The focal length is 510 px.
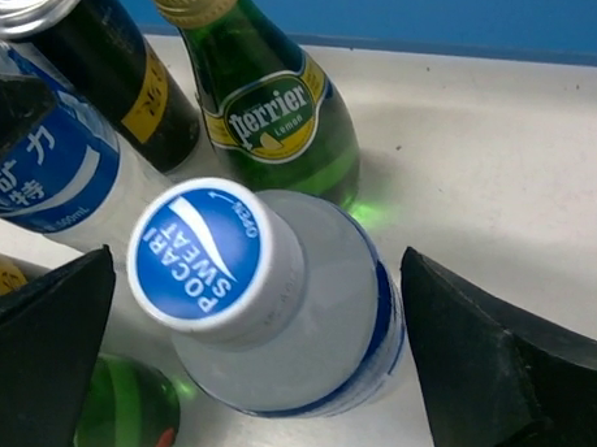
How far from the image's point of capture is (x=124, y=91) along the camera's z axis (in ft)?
0.862

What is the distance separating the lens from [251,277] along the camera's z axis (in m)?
0.088

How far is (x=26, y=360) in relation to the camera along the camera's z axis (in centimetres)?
9.7

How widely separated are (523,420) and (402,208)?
0.228 meters

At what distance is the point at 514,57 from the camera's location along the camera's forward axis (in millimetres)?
309

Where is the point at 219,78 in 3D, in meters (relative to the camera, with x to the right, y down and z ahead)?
(-0.029, -0.053, 0.182)

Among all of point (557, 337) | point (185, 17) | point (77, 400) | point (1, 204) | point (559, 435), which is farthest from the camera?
point (1, 204)

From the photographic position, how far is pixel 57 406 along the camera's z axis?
0.367ft

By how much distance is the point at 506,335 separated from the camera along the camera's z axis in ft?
0.285

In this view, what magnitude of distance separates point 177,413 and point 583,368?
0.852ft

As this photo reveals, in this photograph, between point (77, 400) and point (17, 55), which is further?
point (17, 55)

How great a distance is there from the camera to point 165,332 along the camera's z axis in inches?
12.22

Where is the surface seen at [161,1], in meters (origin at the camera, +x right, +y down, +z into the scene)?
(-0.041, -0.066, 0.147)

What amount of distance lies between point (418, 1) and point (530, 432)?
31.2 centimetres

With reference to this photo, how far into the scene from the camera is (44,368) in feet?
0.344

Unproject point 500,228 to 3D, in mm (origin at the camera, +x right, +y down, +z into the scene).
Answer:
(109, 2, 284)

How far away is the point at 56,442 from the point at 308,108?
0.144 m

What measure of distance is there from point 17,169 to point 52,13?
0.074m

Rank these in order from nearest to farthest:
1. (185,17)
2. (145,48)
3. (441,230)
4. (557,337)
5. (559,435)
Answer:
(559,435) → (557,337) → (185,17) → (145,48) → (441,230)

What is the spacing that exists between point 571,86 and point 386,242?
14.0cm

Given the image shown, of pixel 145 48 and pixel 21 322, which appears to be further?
pixel 145 48

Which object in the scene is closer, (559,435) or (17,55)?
(559,435)

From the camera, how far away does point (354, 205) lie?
30.7 centimetres
